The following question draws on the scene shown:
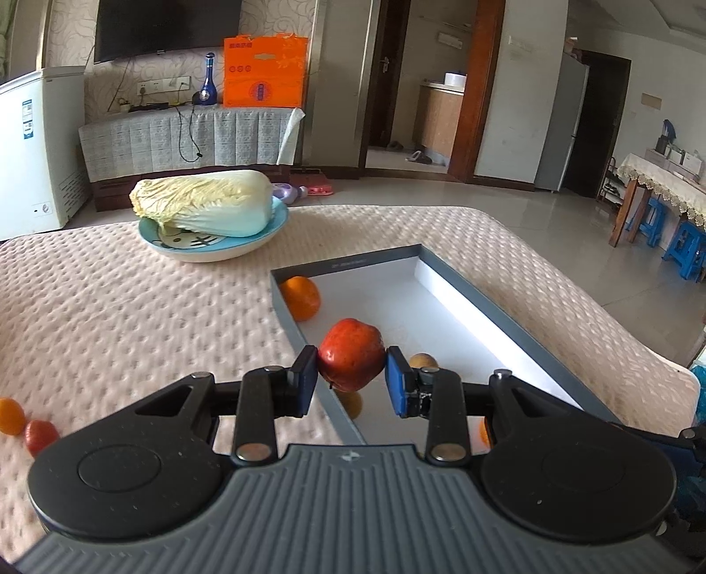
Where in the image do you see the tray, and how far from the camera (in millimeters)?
(518,332), 256 millimeters

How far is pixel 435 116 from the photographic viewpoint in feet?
9.590

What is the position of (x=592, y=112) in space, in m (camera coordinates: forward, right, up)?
(2.644, 2.734, 1.865)

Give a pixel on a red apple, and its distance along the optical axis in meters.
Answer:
[351, 361], 0.133 meters

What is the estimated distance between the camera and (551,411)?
7.0cm

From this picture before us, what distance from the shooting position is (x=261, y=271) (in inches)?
13.99

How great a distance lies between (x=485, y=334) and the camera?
29.0 centimetres

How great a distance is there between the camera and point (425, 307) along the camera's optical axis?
33.1cm

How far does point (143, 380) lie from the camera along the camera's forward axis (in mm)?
212

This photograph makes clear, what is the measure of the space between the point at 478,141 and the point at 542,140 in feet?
2.641

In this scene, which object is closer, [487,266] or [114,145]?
[487,266]

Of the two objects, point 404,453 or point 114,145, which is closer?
point 404,453

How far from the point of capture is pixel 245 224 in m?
0.376

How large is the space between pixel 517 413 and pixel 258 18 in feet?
7.028

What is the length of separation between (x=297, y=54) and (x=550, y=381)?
1599 mm

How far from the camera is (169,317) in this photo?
276 millimetres

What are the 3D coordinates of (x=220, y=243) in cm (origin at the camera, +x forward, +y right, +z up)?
(38.6, -16.3, 4.1)

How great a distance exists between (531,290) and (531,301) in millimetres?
27
